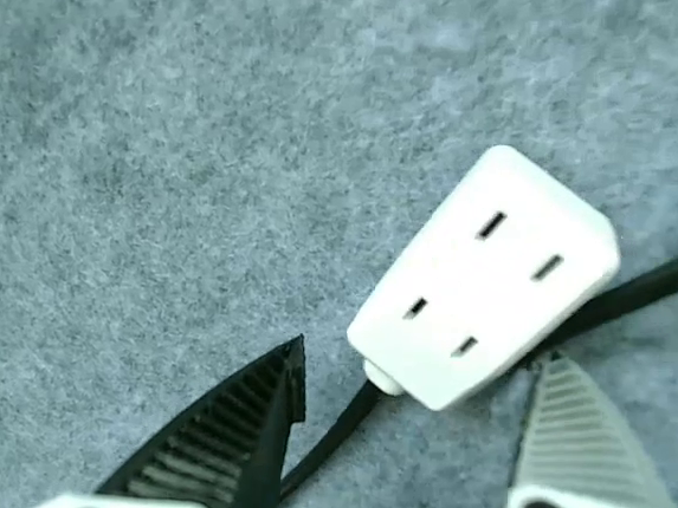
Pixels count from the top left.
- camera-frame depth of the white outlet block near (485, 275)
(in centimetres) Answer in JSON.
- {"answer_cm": 9.1}
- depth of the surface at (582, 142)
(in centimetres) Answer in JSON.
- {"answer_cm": 9.5}
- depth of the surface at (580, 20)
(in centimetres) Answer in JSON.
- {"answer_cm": 8.9}
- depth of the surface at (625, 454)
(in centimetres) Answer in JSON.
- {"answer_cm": 8.4}
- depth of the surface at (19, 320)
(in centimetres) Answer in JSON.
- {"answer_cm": 16.3}
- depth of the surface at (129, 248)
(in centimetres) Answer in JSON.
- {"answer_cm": 14.0}
